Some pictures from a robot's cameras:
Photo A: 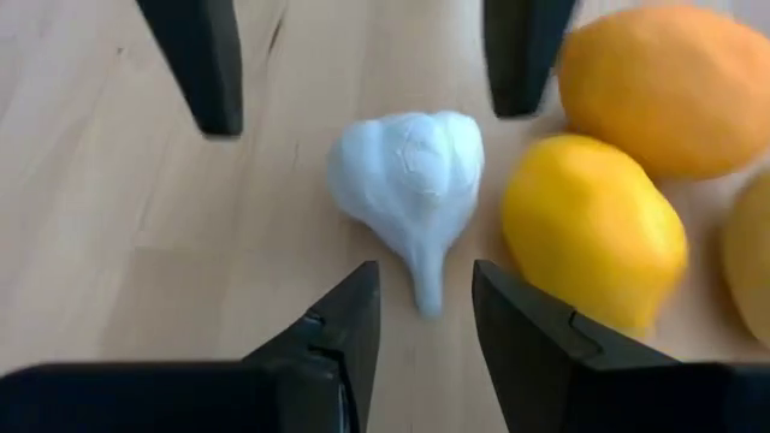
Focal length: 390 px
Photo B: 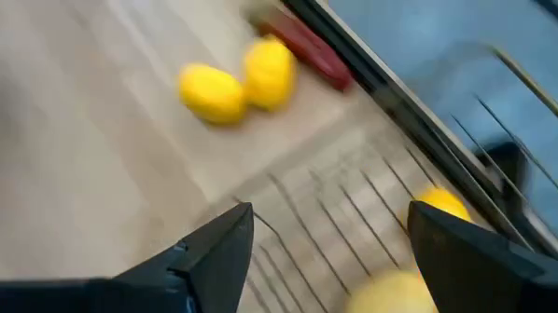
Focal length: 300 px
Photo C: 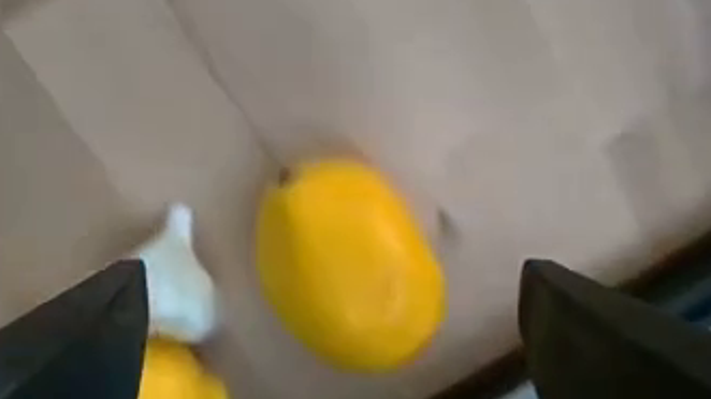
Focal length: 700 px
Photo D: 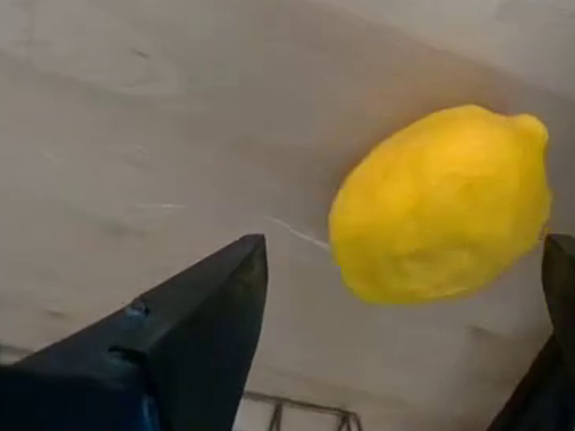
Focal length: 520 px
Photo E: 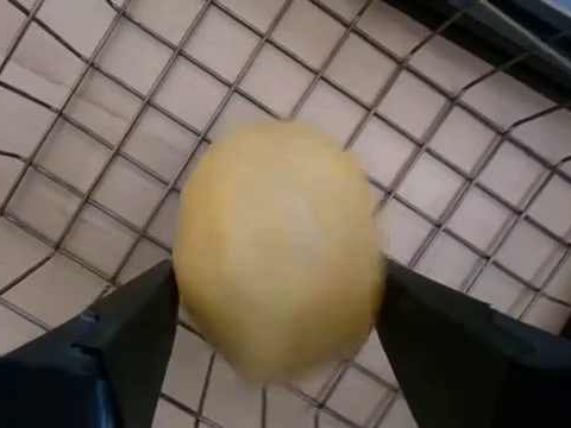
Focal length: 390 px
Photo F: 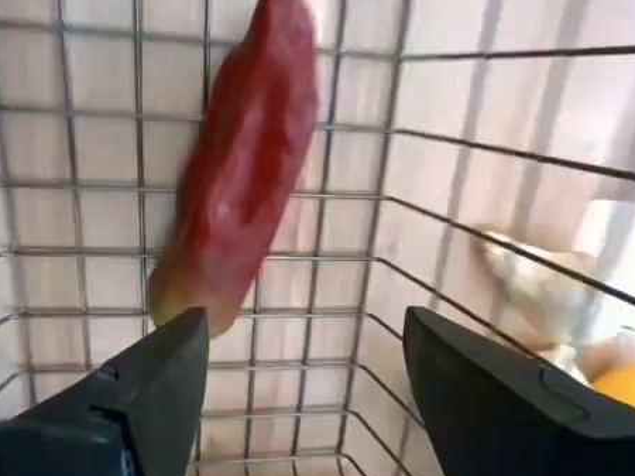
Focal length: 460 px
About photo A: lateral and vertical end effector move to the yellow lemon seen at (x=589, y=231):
right: 0.053 metres / up: 0.009 metres
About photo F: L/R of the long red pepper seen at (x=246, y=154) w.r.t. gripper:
left
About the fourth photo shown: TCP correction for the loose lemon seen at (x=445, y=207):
right: 0.009 metres / up: 0.002 metres
